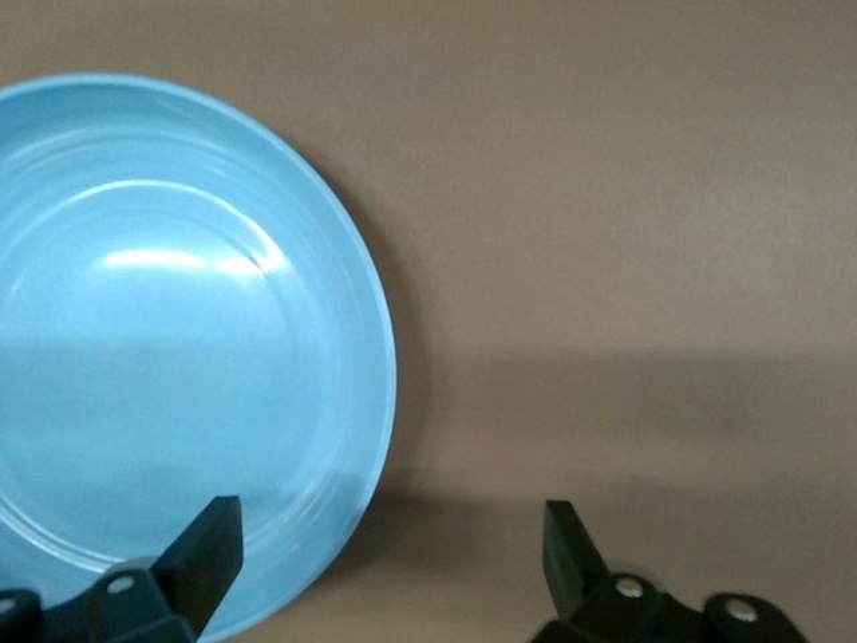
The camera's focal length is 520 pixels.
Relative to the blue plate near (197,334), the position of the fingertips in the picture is lower.
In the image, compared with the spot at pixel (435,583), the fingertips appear higher.
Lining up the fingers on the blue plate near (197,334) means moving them 7.6 cm left and 5.2 cm up.
